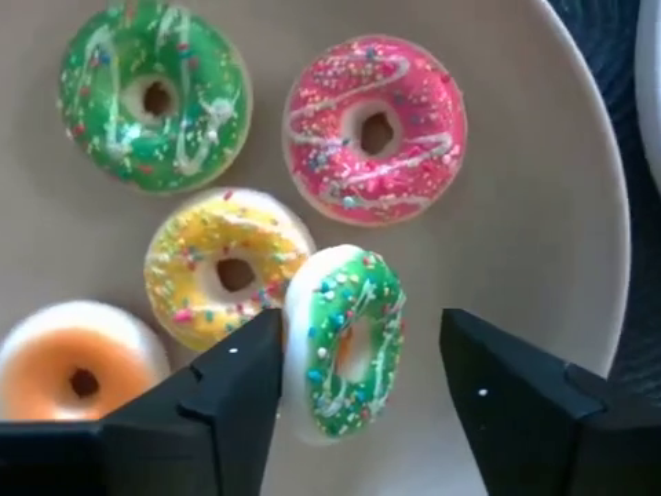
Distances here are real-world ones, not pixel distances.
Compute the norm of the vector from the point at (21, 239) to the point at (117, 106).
5.4 cm.
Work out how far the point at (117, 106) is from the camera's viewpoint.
11.2 cm.
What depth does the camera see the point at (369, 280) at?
10.6 cm.
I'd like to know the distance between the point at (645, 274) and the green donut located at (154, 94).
14.3 cm.
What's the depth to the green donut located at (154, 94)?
11.6 cm.
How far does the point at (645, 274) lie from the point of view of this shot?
12.5 cm.
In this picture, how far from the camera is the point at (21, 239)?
13.1 cm.
